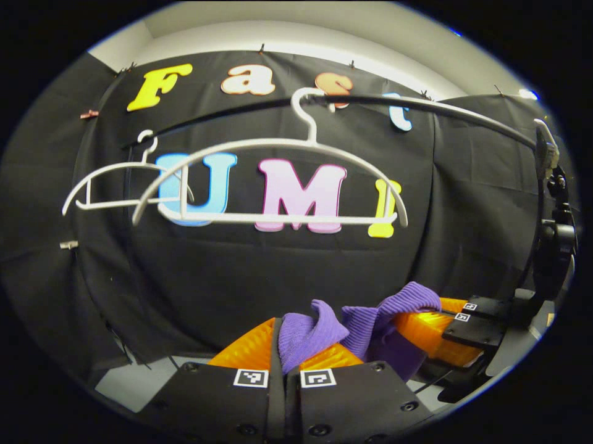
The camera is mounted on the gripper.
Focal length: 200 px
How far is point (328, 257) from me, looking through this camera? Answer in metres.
0.730 metres or so.
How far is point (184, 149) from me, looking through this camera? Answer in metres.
0.611 metres or so.
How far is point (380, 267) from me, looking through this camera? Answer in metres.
0.809 metres or so.
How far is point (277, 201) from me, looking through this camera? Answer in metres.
0.701 metres or so.
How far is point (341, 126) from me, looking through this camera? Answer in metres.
0.734 metres or so.
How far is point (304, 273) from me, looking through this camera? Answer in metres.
0.721 metres or so.
